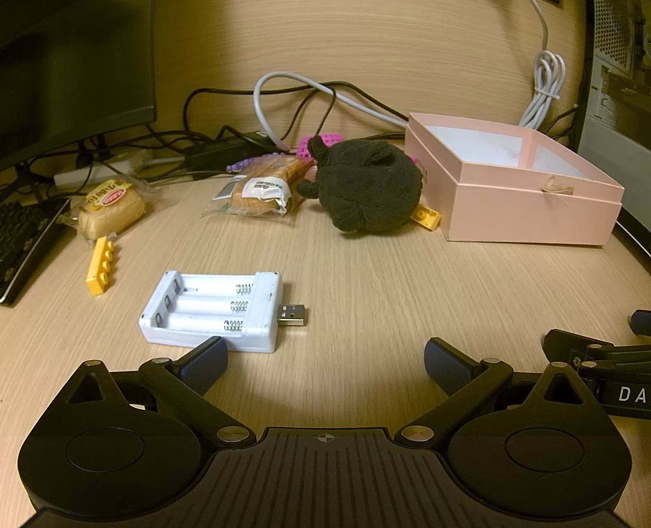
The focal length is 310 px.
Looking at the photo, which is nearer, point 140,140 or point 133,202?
point 133,202

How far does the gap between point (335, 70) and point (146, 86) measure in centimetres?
23.8

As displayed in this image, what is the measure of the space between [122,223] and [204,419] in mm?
254

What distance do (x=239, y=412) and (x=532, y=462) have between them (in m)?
0.123

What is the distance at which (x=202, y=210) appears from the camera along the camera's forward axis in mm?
284

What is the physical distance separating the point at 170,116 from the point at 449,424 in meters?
0.479

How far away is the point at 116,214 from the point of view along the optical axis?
0.239 m

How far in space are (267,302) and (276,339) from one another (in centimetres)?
2.2

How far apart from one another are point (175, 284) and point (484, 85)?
455mm

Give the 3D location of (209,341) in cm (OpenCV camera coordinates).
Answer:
(-5.1, 3.4, 12.9)

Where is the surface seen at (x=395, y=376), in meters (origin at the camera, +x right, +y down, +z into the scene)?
(0.035, 0.056, 0.148)

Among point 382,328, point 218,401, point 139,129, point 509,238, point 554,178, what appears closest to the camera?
point 218,401

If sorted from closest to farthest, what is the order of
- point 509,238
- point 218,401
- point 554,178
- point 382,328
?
point 218,401 < point 382,328 < point 554,178 < point 509,238

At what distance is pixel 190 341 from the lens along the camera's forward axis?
15.6 cm

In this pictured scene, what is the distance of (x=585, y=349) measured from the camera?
0.109 m

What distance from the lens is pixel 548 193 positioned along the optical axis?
20.7cm

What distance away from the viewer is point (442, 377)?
120 mm

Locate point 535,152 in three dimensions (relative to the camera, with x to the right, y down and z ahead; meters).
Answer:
(0.298, -0.158, 0.352)

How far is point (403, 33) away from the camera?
1.051 ft

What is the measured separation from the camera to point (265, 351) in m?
0.156

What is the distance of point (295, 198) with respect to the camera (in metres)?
0.276

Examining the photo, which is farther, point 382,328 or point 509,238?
point 509,238

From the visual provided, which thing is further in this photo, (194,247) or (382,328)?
(194,247)
